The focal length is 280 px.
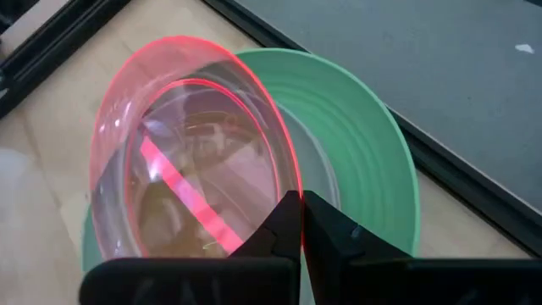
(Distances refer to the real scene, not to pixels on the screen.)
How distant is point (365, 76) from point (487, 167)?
0.127 meters

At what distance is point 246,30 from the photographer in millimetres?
312

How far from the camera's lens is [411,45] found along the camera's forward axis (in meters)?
0.262

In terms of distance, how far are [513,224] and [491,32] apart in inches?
6.76

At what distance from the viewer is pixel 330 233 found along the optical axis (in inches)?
2.72

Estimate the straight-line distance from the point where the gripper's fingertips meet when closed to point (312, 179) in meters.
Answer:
0.068

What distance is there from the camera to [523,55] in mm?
229

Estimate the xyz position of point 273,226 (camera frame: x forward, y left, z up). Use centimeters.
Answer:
(7.3, 0.0, -1.9)

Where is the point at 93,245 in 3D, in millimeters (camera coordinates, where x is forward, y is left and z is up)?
(211, 139, -71)

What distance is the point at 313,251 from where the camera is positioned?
0.083 metres

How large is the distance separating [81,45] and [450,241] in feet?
1.721

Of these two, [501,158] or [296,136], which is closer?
[296,136]

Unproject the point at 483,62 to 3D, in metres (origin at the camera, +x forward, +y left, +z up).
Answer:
(0.237, -0.185, 0.081)

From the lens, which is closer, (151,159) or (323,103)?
(151,159)

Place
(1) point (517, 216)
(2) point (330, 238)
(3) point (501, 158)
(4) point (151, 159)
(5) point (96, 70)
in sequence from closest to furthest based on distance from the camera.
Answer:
1. (2) point (330, 238)
2. (4) point (151, 159)
3. (1) point (517, 216)
4. (3) point (501, 158)
5. (5) point (96, 70)

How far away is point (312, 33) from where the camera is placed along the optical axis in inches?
11.81

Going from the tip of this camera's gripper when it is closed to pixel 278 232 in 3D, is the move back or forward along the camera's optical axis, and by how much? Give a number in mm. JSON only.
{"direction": "back", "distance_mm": 40}

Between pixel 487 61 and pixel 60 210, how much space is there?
1.527 ft

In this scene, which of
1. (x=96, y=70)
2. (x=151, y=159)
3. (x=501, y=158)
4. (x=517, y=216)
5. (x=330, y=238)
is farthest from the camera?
(x=96, y=70)

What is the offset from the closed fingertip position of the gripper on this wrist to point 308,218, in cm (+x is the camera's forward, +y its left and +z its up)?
(-2.4, -0.1, -0.1)

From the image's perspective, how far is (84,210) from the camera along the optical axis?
30.6 cm

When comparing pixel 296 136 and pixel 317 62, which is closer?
pixel 296 136

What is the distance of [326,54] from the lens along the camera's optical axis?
286 millimetres

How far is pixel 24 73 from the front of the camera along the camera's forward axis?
0.397 meters

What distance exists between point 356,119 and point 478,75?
136 mm

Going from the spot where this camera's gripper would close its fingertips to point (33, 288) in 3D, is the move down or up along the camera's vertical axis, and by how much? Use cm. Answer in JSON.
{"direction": "down", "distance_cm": 12.4}
